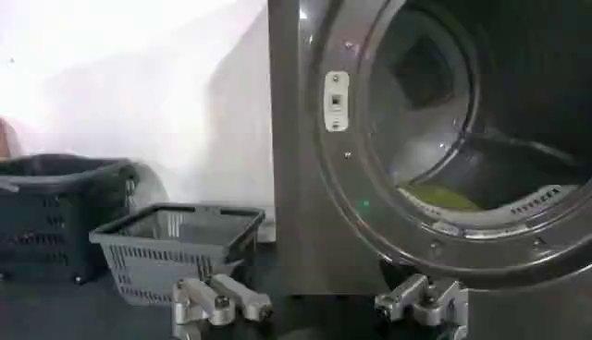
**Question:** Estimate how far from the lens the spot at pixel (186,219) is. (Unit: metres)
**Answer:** 0.595

